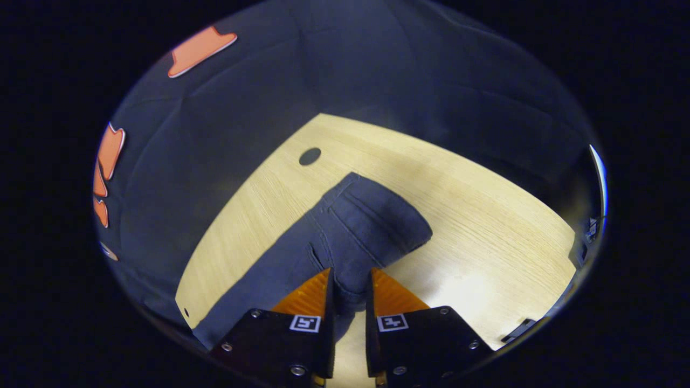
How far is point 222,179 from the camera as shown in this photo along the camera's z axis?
0.390 m

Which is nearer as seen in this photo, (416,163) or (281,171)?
(416,163)

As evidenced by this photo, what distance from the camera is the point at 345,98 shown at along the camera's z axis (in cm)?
47.9

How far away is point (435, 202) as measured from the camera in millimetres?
204

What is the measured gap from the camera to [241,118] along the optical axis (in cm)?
32.3

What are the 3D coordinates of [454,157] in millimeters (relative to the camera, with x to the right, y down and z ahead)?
(171, -74, 228)

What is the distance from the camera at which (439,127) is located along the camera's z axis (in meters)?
0.582

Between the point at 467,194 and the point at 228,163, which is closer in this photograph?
the point at 467,194

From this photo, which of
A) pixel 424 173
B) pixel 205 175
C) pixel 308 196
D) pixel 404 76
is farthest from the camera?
pixel 404 76

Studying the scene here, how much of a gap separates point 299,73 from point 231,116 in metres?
0.211

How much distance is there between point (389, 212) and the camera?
17.6 centimetres

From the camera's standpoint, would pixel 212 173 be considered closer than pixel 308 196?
No

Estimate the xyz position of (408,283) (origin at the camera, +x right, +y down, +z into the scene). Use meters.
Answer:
(0.070, 0.109, 0.164)

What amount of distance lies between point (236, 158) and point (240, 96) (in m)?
0.192

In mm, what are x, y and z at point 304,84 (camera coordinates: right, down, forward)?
(-111, -346, 360)

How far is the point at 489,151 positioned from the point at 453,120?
9.58 inches

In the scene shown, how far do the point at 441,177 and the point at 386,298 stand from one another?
0.664 ft

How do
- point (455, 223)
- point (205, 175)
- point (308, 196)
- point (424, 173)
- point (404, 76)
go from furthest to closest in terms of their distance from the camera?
point (404, 76)
point (205, 175)
point (308, 196)
point (424, 173)
point (455, 223)

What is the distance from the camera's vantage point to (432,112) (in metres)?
0.528

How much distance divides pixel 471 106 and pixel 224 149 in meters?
0.800

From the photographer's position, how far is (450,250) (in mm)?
165

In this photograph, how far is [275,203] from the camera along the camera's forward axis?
11.99 inches

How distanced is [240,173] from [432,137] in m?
0.748
